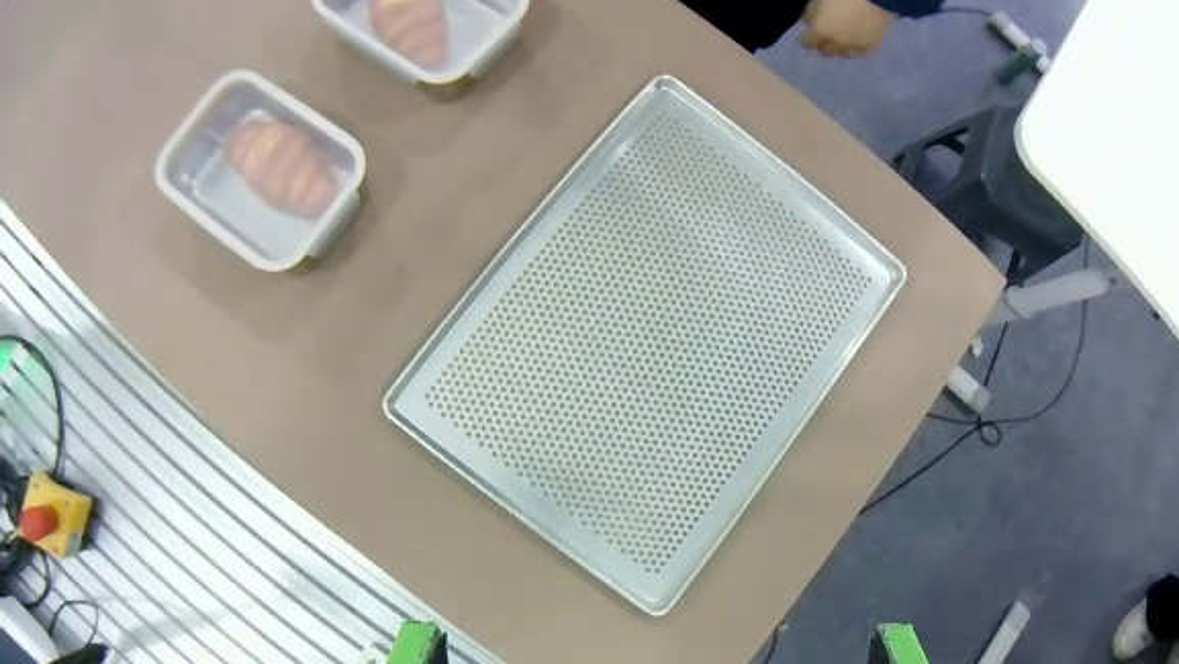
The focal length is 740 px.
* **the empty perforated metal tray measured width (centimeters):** 40.7
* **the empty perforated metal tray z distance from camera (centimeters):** 64.7
